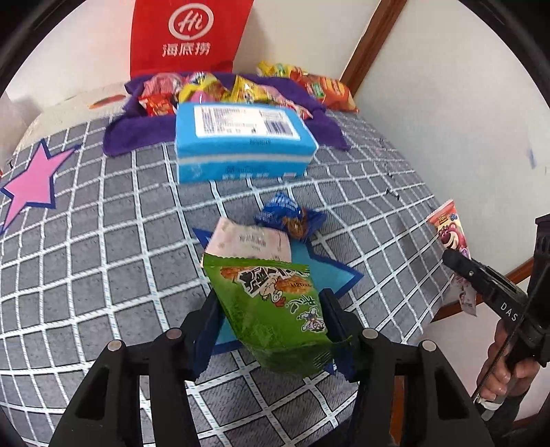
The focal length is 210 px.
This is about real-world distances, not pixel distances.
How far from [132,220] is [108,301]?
0.266ft

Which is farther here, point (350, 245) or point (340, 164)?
point (340, 164)

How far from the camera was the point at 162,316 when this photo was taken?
0.140 meters

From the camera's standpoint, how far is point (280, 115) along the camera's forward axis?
0.233 meters

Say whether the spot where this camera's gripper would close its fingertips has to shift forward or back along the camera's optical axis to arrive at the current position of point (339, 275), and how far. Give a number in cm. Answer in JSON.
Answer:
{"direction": "forward", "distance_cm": 7.7}

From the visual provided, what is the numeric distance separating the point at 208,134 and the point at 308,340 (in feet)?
0.624

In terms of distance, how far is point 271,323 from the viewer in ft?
0.275

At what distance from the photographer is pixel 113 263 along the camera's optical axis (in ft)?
0.482

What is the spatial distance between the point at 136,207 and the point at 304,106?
1.165 feet

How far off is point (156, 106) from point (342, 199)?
0.303m

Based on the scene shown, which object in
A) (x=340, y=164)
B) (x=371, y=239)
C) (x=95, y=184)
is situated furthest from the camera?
(x=340, y=164)

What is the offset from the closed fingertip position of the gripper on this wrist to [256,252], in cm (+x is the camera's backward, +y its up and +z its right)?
(-4.3, 2.3, -1.2)

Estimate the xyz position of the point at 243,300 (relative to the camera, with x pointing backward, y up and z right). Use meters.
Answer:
(-0.096, -0.029, -0.013)

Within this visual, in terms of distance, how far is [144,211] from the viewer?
0.182 meters

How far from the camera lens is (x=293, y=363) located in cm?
8.5

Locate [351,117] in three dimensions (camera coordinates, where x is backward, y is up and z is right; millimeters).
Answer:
(-476, 329, 218)

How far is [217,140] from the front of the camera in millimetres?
181

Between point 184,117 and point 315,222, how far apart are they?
0.180 m

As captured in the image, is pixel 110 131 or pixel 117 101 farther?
pixel 117 101

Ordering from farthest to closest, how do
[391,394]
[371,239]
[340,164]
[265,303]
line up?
1. [340,164]
2. [371,239]
3. [265,303]
4. [391,394]

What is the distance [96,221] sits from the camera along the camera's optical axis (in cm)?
15.7

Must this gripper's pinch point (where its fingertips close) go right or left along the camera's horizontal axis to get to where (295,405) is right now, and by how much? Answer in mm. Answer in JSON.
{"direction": "right", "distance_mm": 20}

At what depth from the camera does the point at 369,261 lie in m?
0.231

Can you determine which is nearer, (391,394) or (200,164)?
(391,394)

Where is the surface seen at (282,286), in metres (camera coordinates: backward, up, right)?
(-0.099, -0.023, 0.005)

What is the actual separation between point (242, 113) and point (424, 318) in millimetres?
352

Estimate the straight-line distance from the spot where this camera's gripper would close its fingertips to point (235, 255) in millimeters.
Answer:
54
